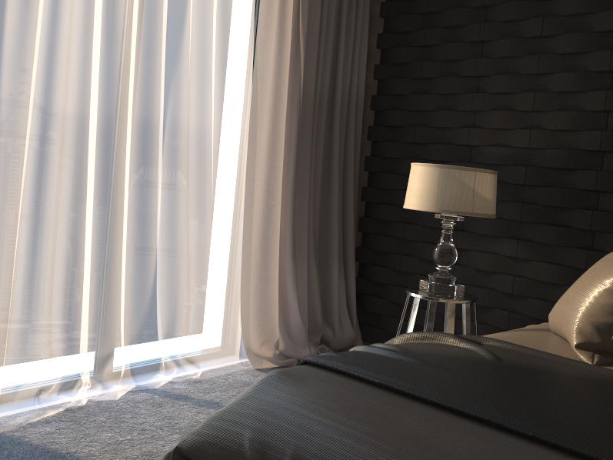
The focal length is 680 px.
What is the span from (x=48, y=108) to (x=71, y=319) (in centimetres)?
90

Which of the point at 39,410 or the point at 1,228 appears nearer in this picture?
the point at 1,228

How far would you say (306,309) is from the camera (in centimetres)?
411

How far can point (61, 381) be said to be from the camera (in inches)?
123

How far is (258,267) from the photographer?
391 cm

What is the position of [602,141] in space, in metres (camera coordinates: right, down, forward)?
(1.46, -0.44, 3.21)

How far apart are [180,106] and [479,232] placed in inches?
68.4

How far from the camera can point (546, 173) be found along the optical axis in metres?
3.45

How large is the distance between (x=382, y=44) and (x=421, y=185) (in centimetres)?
151

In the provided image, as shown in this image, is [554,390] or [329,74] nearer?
[554,390]

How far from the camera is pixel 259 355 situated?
397cm

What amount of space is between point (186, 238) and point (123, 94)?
79 centimetres

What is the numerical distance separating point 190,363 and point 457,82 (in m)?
2.16

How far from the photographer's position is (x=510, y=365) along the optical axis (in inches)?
74.0

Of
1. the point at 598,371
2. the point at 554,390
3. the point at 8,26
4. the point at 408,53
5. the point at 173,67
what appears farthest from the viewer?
the point at 408,53

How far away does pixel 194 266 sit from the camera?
362 cm

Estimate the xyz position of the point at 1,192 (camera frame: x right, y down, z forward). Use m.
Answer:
(-1.17, -0.15, 2.76)

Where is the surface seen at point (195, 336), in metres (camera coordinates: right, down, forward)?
(-0.58, 0.57, 3.70)

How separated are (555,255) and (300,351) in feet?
5.18

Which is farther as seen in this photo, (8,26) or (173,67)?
(173,67)

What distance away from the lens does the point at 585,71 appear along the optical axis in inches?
130

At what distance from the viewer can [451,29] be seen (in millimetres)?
3949

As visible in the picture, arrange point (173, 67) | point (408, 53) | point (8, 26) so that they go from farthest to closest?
point (408, 53) > point (173, 67) > point (8, 26)
